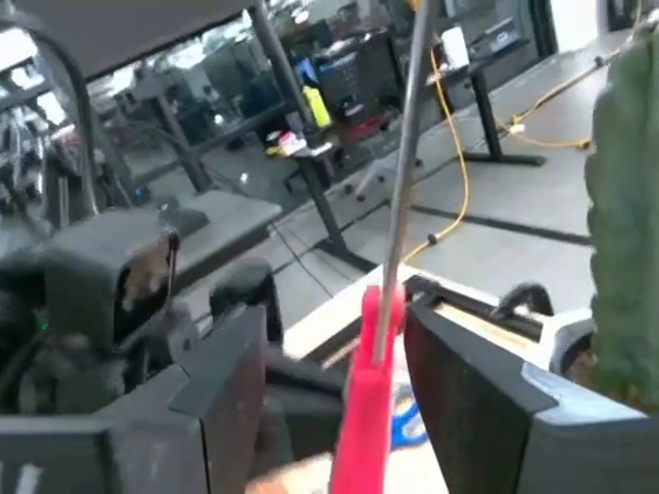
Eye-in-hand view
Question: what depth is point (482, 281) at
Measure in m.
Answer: 2.112 metres

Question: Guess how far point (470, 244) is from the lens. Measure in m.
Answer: 2.443 metres

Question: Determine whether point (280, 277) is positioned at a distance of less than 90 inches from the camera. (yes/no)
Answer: no

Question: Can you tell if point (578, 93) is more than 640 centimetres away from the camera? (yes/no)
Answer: no

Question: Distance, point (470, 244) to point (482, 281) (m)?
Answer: 0.377 metres

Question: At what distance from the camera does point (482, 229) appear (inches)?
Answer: 99.4 inches

